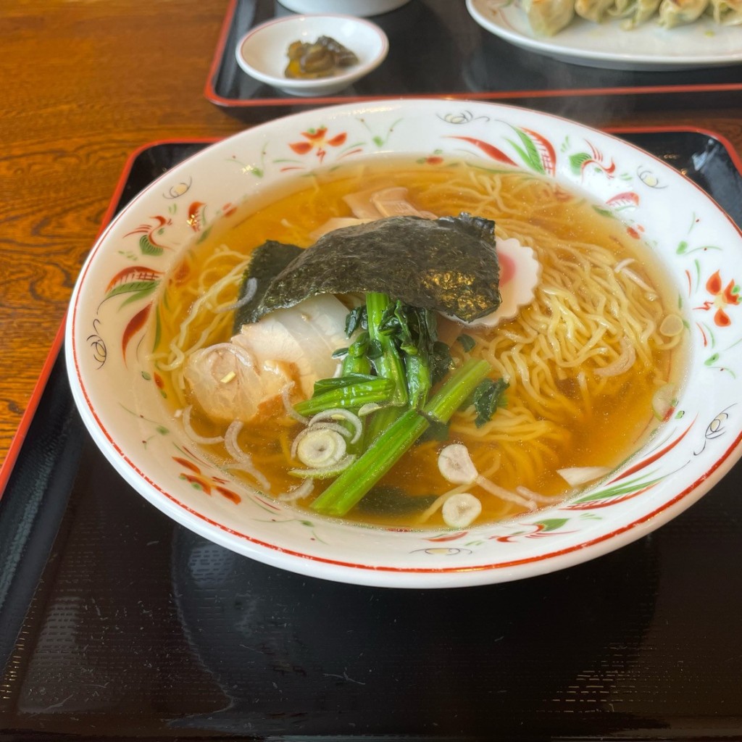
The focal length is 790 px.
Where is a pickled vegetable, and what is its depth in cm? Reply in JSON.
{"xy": [317, 59], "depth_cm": 41.3}
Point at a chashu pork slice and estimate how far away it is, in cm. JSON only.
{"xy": [269, 359], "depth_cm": 28.4}
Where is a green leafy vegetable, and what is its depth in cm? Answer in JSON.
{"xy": [399, 440], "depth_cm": 26.3}
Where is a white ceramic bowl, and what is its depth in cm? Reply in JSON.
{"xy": [308, 30], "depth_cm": 45.9}
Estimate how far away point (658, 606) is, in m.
0.24
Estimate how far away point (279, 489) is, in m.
0.26
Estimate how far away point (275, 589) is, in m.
0.25
